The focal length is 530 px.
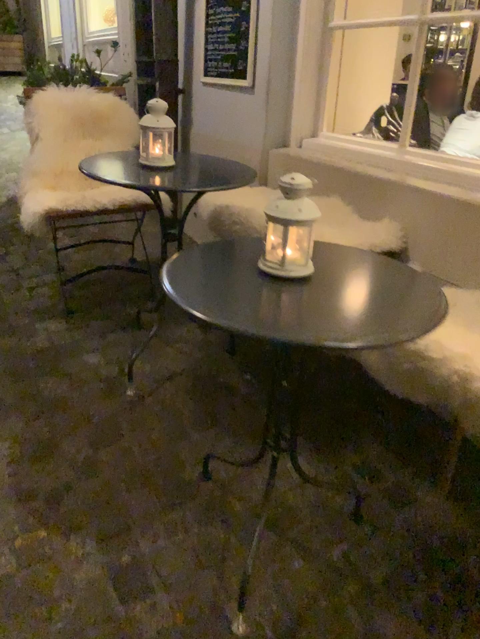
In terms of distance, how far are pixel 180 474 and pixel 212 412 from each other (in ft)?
0.99

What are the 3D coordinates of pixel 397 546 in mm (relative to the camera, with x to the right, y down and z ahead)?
(423, 627, 1419)

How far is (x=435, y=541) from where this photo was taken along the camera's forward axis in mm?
1432

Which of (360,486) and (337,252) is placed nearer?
(337,252)

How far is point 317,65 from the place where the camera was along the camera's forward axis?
7.69 ft

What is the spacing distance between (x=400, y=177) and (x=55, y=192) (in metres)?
1.43

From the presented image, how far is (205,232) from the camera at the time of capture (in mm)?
2008

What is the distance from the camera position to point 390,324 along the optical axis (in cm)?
93

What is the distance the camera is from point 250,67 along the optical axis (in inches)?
95.6

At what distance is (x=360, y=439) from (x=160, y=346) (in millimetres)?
900

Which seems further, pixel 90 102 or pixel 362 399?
pixel 90 102

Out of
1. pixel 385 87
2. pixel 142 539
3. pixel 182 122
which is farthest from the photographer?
pixel 182 122

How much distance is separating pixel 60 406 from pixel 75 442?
20 centimetres

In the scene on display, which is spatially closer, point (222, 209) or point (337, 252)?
point (337, 252)

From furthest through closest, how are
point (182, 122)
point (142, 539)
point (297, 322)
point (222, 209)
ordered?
1. point (182, 122)
2. point (222, 209)
3. point (142, 539)
4. point (297, 322)

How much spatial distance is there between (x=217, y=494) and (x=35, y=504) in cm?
51

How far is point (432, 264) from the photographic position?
5.68 feet

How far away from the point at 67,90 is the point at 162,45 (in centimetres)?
74

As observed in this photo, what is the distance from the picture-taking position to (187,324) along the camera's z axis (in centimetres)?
239

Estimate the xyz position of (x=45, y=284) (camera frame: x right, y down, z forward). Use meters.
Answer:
(-0.95, -0.14, 2.61)

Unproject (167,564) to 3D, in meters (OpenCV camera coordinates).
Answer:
(-0.18, 0.64, 1.35)

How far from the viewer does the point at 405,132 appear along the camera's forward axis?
205 cm

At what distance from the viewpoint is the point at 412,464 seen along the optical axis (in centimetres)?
166
